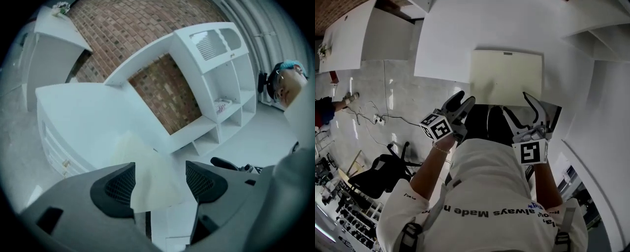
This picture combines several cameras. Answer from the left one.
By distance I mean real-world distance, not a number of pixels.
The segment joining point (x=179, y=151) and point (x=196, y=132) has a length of 39.5 centimeters.
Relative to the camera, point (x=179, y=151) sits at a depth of 90.1 centimeters.
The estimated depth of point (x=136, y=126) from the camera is 46.1 centimeters.
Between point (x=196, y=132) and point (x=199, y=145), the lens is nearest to point (x=196, y=132).
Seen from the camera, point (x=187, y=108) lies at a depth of 76.9 centimeters.
